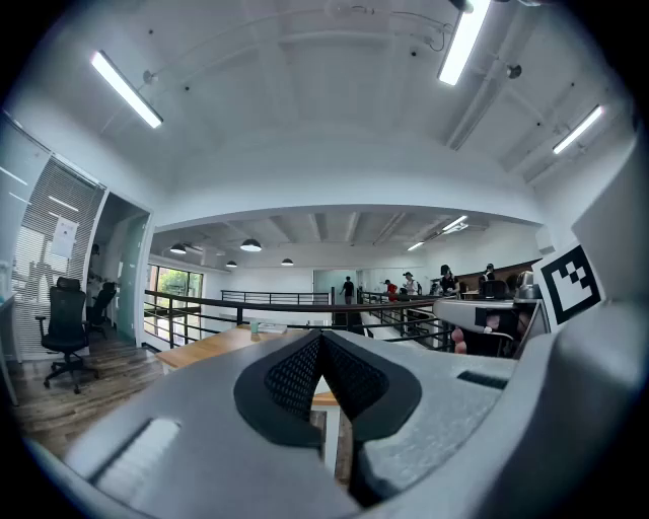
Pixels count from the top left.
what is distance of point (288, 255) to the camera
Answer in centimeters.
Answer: 761.0 cm.
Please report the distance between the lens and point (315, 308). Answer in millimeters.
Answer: 1582 mm.
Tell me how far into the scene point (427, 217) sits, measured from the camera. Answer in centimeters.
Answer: 461.4 cm.
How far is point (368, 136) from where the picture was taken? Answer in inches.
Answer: 80.0 in.
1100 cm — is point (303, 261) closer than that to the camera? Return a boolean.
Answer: True
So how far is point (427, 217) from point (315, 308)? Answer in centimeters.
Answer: 516.0 cm.
